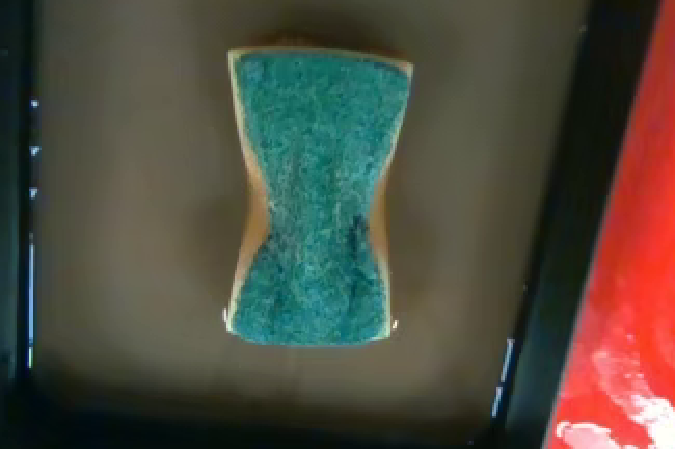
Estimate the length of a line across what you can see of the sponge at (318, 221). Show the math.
Real size ~ 9.1 cm
Edges: (318, 346), (320, 49)
Size in pixels = sqrt((320 - 318)**2 + (346 - 49)**2) = 297 px
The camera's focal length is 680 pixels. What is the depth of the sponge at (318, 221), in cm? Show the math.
Depth = focal length * real size / size in pixels = 680 * 9.1 / 297 = 20.8 cm
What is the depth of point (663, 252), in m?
0.253
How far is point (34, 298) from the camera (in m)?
0.231
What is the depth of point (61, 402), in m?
0.244
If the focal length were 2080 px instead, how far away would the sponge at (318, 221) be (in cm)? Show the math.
Depth = focal length * real size / size in pixels = 2080 * 9.1 / 297 = 63.7 cm
